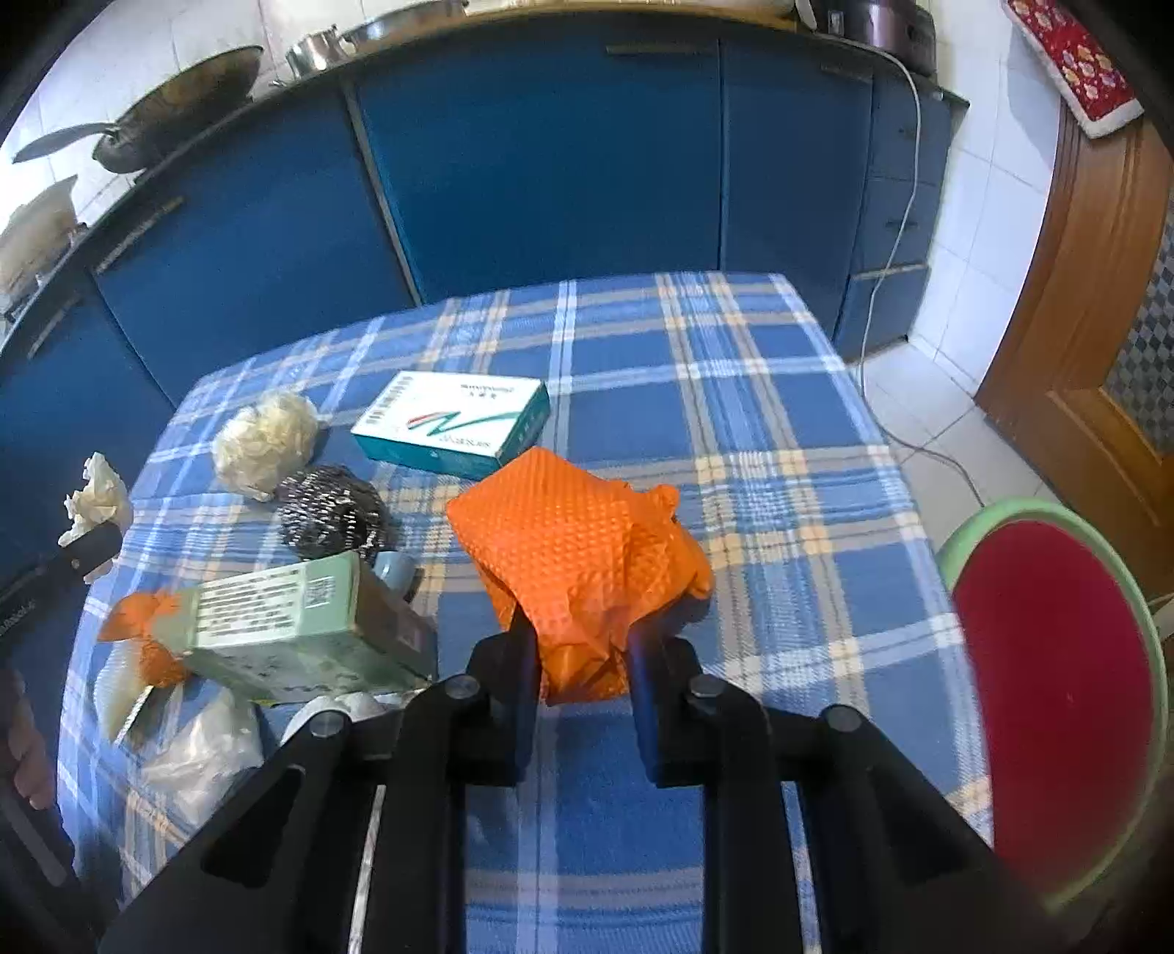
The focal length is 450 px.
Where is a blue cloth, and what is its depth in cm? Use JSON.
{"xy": [711, 385], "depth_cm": 21.3}
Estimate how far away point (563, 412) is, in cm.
21.5
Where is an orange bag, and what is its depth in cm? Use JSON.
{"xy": [593, 555], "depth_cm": 10.7}
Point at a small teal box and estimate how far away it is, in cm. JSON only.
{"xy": [438, 422], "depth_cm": 19.4}
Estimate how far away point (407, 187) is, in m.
0.39
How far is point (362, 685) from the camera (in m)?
0.13
